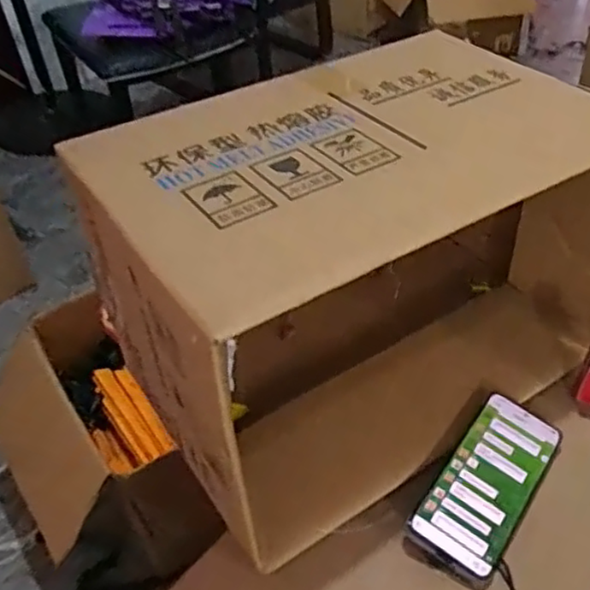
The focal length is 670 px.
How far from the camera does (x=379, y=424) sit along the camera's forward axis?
1.948 feet

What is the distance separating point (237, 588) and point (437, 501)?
16.9 centimetres

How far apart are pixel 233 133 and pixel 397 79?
0.166m

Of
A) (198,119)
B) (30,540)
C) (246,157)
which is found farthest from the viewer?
(30,540)

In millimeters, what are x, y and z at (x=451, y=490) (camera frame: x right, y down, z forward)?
(130, 163, 538)

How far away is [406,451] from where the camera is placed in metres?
0.579

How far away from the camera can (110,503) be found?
1338mm

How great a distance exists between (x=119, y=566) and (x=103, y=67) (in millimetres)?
1296

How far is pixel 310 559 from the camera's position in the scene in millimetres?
529

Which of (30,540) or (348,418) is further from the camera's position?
(30,540)

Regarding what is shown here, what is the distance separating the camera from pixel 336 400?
61.1 cm

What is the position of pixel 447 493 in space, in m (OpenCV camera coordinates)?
(0.127, 0.165, 0.537)

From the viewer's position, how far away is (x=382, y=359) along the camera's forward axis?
64.2cm

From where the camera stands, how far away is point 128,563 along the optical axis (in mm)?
1281

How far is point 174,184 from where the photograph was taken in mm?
497

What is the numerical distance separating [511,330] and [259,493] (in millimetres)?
289

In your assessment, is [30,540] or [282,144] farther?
[30,540]

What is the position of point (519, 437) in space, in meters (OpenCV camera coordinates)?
(0.203, 0.129, 0.576)

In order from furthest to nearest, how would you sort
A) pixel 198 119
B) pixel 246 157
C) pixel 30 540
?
pixel 30 540
pixel 198 119
pixel 246 157

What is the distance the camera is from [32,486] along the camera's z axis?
145.0 centimetres

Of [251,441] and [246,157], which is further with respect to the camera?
[251,441]

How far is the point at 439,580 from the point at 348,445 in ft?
0.447

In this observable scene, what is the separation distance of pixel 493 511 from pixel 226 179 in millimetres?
338
